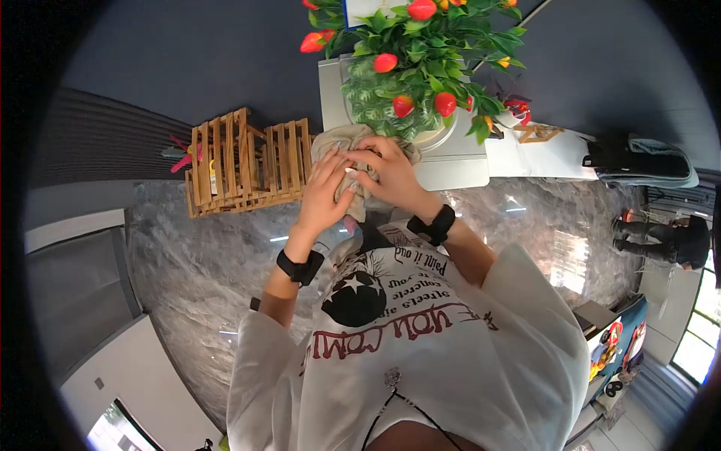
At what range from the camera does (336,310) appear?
0.855 ft

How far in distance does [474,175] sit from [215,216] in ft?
4.71

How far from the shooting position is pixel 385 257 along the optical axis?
0.35 meters

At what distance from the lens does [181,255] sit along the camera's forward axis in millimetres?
1272

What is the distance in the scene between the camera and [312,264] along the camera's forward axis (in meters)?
0.43

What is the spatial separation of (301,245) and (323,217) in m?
0.06

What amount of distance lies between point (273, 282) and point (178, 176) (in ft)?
3.00

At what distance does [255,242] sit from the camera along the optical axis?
51.28 inches

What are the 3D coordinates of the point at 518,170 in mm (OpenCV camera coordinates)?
(607, -291, 848)

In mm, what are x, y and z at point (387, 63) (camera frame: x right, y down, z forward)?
(9, -176, 186)

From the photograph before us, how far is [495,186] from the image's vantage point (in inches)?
54.89

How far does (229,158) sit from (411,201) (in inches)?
19.65

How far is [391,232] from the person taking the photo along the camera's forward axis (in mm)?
478

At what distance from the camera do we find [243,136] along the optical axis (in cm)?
49.1

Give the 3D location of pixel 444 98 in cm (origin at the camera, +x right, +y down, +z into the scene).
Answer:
(6.3, -13.3, 18.8)

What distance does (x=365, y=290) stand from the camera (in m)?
0.29
